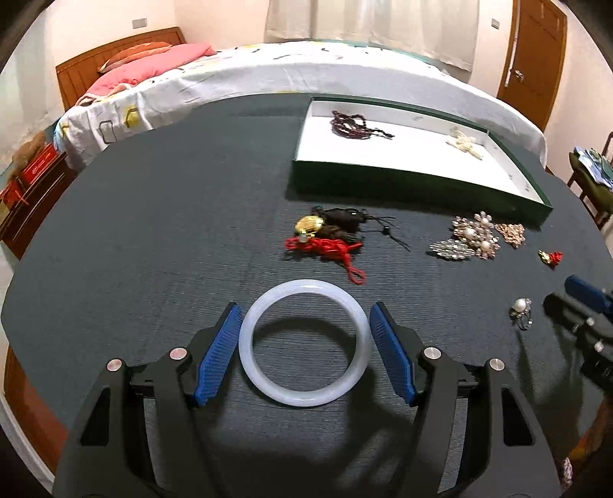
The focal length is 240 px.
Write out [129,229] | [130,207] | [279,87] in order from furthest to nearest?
[279,87], [130,207], [129,229]

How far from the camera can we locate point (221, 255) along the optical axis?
172 mm

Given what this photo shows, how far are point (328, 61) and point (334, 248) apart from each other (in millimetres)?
551

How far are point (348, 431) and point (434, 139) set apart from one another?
1.273 feet

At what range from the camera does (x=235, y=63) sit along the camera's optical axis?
53.0 cm

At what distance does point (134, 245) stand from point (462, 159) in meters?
0.422

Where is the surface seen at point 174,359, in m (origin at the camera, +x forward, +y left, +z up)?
(0.067, 0.047, -0.040)

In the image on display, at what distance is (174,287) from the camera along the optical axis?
15.4cm

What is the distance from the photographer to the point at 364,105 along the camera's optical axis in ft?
1.035

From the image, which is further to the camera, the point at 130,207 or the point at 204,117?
the point at 204,117

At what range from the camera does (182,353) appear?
2.79 inches

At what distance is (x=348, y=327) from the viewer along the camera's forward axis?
139 mm

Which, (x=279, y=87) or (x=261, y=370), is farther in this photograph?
(x=279, y=87)

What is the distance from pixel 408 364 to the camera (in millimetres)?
69

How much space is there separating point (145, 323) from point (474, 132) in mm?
521

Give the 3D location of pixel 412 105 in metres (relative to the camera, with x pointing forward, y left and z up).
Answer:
(0.457, -0.258, 0.347)

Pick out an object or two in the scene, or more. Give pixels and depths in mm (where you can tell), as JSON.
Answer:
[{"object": "small red-and-gold charm", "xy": [552, 258]}, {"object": "green tray", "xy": [383, 180], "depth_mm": 191}, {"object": "pale ornament", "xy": [466, 143], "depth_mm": 293}, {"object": "white bangle", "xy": [305, 343]}, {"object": "dark bead string", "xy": [354, 125]}, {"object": "pearl ring", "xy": [521, 312]}]

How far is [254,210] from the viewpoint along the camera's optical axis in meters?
0.202
